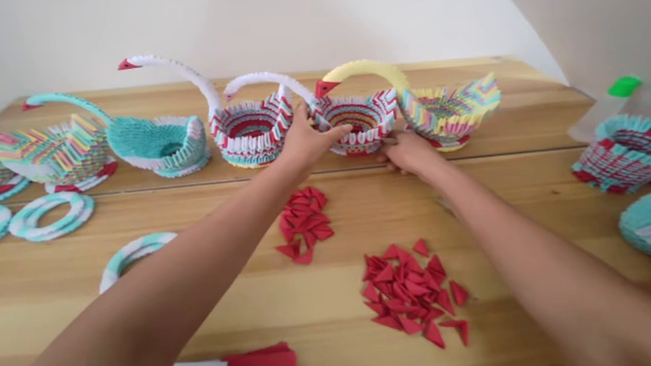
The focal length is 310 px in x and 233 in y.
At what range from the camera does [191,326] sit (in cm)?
26.5

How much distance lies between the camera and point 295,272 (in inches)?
15.32

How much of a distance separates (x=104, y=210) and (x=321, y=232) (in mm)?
304

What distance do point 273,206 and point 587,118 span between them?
1.688ft

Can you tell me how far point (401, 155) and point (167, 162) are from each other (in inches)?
12.45

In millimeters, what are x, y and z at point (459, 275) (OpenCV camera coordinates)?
(138, 122, 383)

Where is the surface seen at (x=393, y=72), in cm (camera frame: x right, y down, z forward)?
(9.1, -19.1, 38.9)

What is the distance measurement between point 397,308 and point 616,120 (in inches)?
15.47

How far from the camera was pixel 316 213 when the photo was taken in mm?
421

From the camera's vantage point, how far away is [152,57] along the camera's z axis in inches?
11.89

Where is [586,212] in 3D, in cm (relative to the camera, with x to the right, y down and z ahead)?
(33.3, 4.3, 45.2)

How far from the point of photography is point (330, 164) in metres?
0.498

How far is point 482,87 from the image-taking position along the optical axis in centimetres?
44.1

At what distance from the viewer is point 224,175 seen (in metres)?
0.483

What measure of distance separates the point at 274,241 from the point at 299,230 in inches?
1.35

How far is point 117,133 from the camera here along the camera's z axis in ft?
1.355

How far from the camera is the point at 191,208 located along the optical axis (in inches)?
18.04

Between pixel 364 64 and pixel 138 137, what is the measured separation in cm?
35.8
